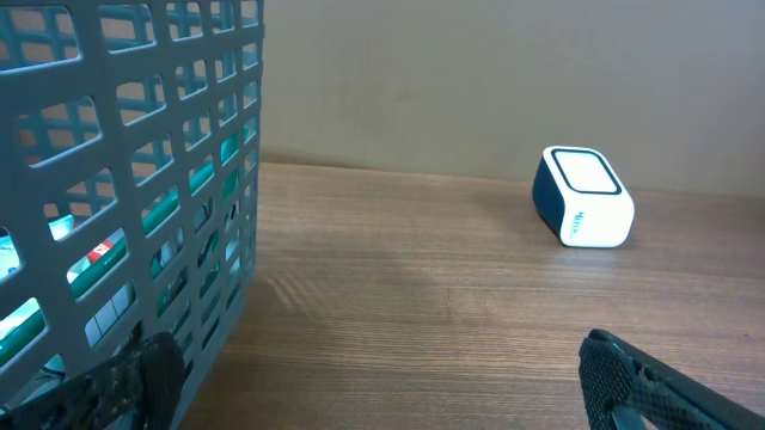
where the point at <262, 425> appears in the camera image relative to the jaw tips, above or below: below
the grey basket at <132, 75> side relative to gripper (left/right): left
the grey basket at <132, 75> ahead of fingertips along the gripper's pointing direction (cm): 7.4
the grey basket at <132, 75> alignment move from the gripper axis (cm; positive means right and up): [-8.9, 5.7]
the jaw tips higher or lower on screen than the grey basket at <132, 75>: lower
